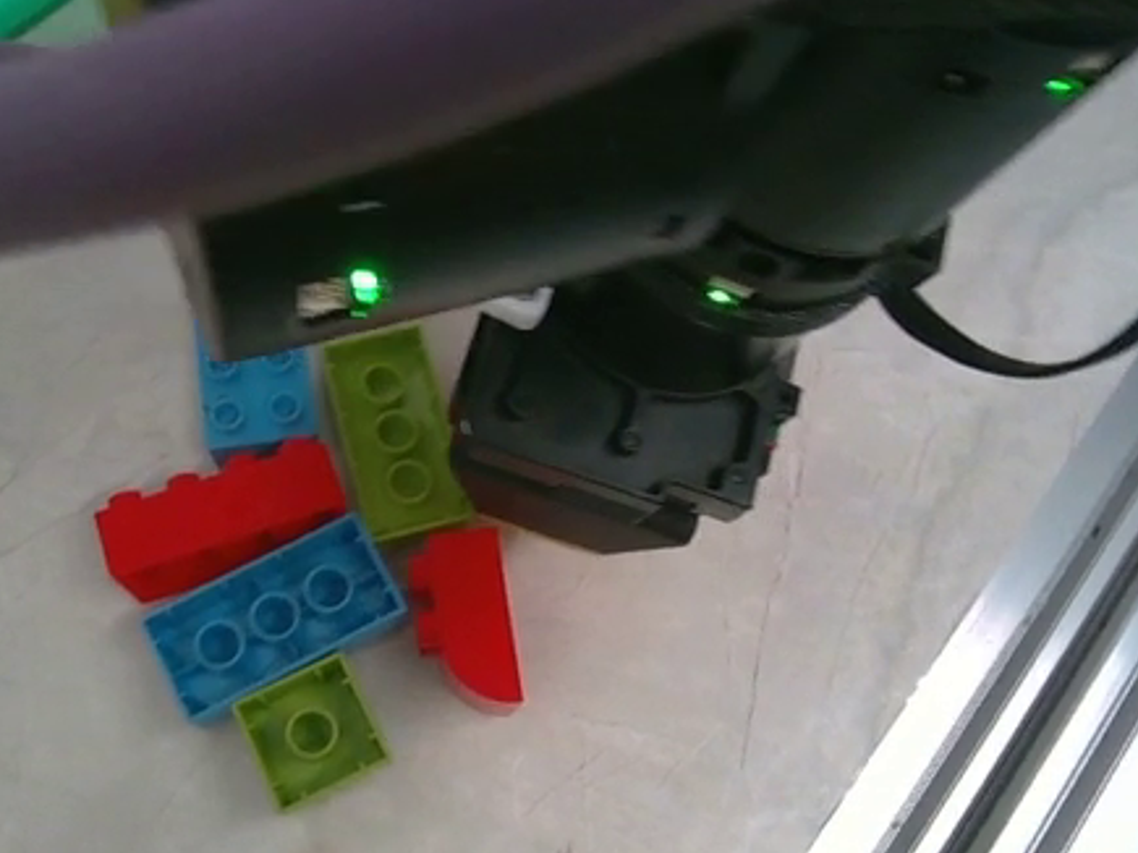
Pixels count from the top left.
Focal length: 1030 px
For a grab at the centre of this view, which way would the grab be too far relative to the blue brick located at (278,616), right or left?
Right.
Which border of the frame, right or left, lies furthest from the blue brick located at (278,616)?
Right.
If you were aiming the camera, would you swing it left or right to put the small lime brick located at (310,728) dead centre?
Left.
